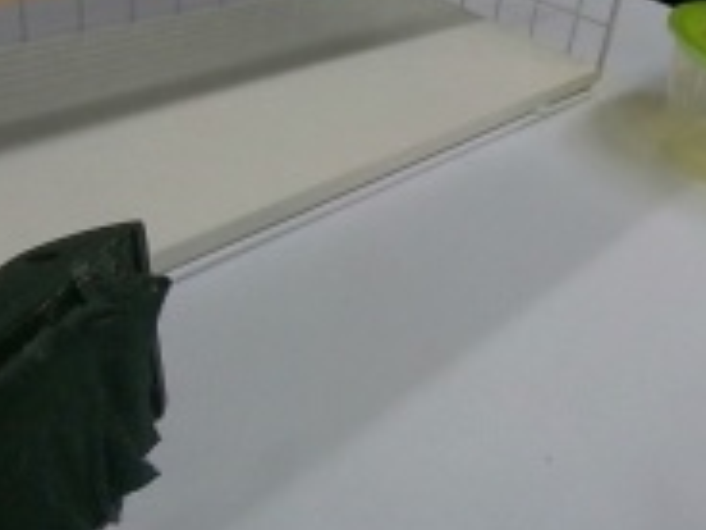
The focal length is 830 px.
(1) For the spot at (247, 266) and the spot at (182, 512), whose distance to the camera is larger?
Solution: The farther one is the spot at (247, 266).
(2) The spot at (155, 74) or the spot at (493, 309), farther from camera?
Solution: The spot at (155, 74) is deeper.
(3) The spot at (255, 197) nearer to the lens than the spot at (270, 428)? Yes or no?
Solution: No.
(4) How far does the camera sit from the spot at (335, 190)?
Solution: That's 31.6 centimeters.
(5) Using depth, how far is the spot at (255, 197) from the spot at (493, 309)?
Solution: It's about 9.0 centimeters.
